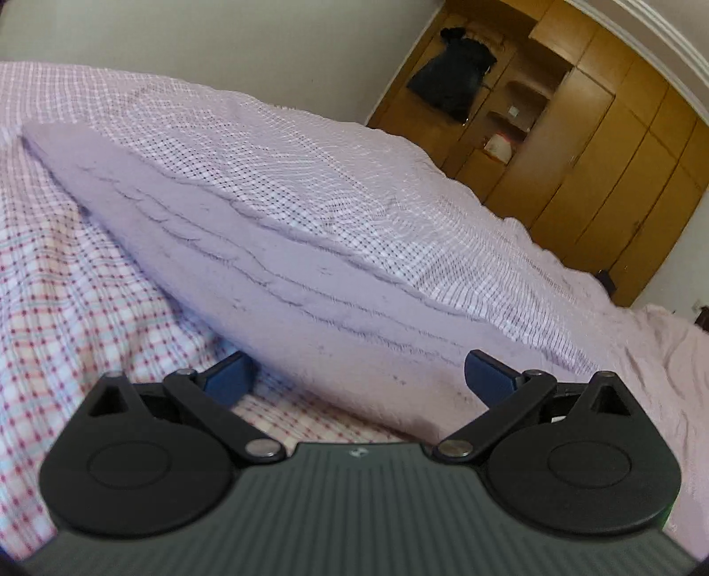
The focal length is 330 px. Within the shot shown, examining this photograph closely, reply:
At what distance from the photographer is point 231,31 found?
142.4 centimetres

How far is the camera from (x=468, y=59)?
2734 mm

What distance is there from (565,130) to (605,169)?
498 millimetres

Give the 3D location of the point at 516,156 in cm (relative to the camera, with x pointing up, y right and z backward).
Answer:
(109.9, 133.9, -244.6)

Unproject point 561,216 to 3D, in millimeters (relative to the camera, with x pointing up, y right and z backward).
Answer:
(580, 1730, -2405)

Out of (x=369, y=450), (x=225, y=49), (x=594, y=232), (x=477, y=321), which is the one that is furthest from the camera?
(x=594, y=232)

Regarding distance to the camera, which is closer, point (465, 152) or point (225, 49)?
point (225, 49)

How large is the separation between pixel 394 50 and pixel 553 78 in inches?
66.74

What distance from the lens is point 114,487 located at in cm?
3.9

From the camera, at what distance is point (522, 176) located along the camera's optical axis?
8.063ft

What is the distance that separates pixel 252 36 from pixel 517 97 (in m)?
2.602

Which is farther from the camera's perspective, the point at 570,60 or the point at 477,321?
the point at 570,60

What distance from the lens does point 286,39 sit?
1795mm

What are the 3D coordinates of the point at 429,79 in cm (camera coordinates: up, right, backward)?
(219.0, 73.1, -297.4)

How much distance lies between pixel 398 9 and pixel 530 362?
133.29 inches

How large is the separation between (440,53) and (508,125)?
1.163m

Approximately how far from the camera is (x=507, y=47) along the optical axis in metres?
2.603

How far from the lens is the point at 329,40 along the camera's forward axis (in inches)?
82.77

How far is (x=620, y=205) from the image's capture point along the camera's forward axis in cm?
217.2

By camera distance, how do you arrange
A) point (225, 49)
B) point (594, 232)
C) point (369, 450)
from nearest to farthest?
point (369, 450)
point (225, 49)
point (594, 232)

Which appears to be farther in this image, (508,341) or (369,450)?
(508,341)

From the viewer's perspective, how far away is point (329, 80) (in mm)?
2494

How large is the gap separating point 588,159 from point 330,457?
10.133 feet
